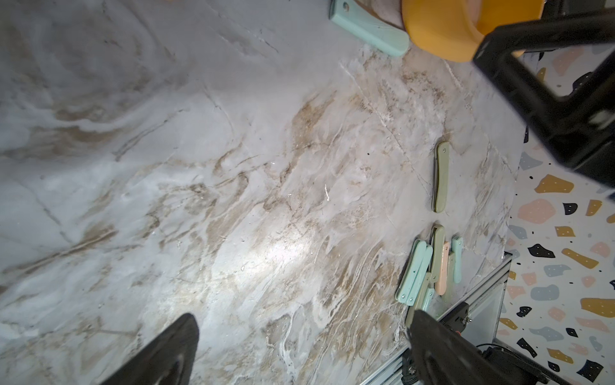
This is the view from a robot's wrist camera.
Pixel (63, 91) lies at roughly 4.9 inches from the camera.
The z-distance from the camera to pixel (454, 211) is 14.4 inches.
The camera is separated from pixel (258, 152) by 7.3 inches.
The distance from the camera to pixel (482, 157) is 14.6 inches.
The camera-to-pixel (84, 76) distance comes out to 5.0 inches.
